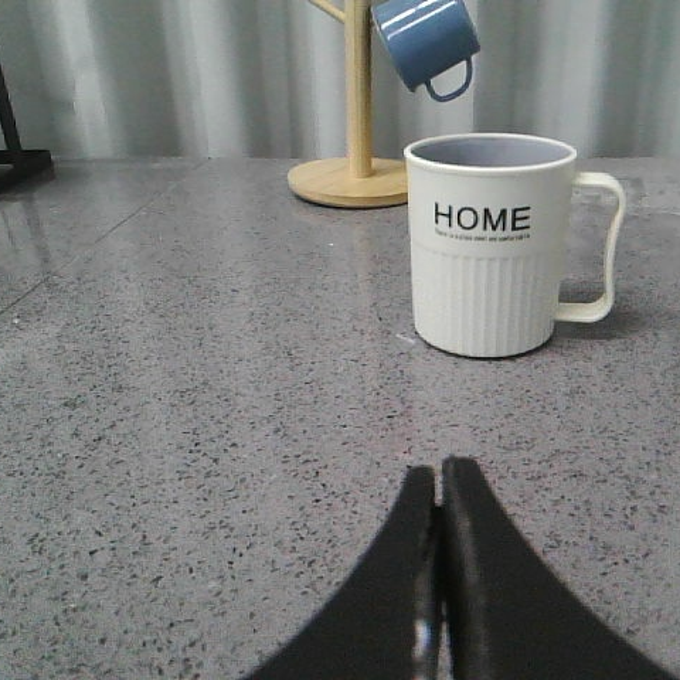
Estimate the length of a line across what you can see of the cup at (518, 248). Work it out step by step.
True size ≈ 11.4 cm
Opposite edges: (512, 135), (524, 352)
Apparent size = sqrt((524 - 512)^2 + (352 - 135)^2) = 217 px
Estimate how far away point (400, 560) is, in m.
0.083
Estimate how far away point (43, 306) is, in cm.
40.5
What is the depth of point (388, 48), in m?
0.543
